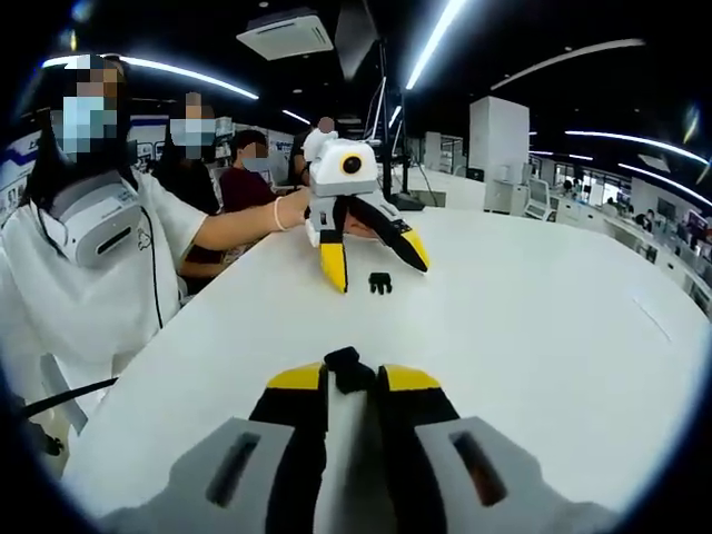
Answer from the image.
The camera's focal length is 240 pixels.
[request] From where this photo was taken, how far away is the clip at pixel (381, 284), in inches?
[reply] 9 in from the camera.
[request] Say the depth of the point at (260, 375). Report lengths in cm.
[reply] I'd say 13 cm.
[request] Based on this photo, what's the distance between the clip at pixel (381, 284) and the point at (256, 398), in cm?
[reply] The distance is about 15 cm.
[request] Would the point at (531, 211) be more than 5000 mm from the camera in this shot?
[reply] No
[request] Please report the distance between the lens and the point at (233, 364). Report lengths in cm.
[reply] 13 cm, roughly.
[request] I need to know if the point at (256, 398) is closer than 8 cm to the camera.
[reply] No
